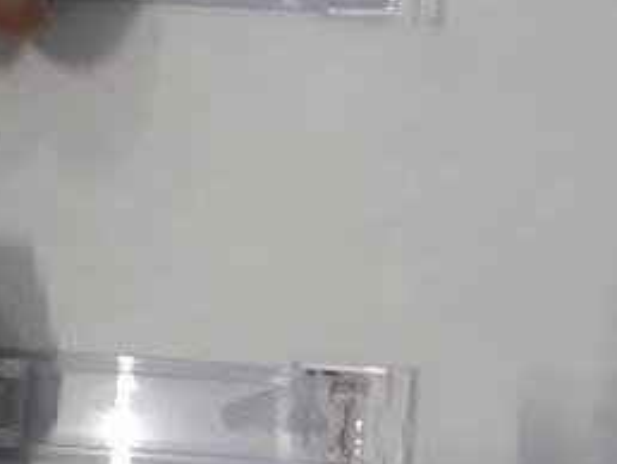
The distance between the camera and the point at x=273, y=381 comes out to 354 mm.
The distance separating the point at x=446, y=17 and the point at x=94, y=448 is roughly 171 mm.
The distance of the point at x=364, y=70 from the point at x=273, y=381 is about 101 mm.
